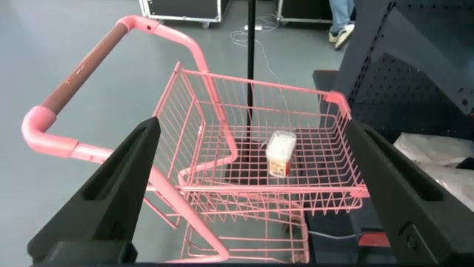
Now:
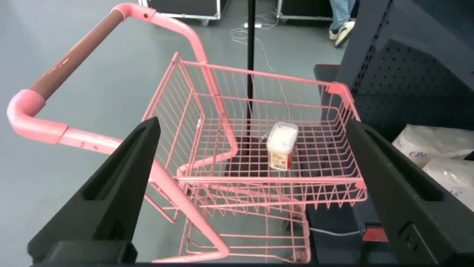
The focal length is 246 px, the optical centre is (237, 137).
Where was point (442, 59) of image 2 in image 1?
[432, 76]
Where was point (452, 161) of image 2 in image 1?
[445, 169]
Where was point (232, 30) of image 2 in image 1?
[233, 32]
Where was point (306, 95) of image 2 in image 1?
[306, 98]
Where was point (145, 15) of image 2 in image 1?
[148, 27]
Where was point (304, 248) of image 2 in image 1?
[303, 250]
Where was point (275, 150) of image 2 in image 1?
[273, 159]
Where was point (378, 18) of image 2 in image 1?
[373, 31]
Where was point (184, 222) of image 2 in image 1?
[185, 227]
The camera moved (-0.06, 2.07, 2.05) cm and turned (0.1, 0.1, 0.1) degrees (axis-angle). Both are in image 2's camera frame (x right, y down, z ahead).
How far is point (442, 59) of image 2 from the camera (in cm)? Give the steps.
Match in image 1: (432, 76)
Lens distortion: small
Without the rotation = (432, 76) rotated by (-0.1, -0.1, -0.1) degrees = (431, 76)
Parallax in y = 76 - 59 = 17 px
Pixels from centre = 76 - 137 = -61 px
Depth = (focal length * move down - pixels from centre * move ahead) / parallax = (246 * 2.07 - (-61) * 2.05) / 17 = (509.22 - (-125.05)) / 17 = 634.27 / 17 = 37.3 cm
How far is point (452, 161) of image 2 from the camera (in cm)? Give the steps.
Match in image 1: (445, 169)
Lens distortion: small
Without the rotation = (445, 169) rotated by (-0.1, -0.1, -0.1) degrees = (444, 169)
Parallax in x = 444 - 452 = -8 px, too small to triangulate
Depth ≈ 53.7 cm
